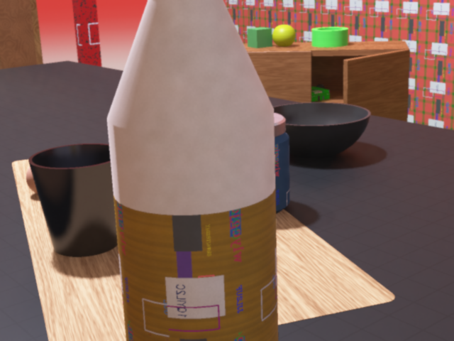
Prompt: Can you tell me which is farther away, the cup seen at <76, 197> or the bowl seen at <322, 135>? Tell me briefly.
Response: The bowl, I'd say.

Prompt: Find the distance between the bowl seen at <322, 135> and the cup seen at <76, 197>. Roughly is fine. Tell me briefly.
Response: Best guess: 37 cm.

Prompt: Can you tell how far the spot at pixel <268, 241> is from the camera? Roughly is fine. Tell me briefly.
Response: Depth: 33 cm.

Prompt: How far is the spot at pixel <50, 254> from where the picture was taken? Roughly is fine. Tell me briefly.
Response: Somewhere near 65 cm.

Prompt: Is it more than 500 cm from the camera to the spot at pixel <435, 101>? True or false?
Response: False.

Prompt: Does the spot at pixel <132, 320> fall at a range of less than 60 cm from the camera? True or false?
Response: True.

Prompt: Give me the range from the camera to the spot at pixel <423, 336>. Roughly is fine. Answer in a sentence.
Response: Its depth is about 49 cm.

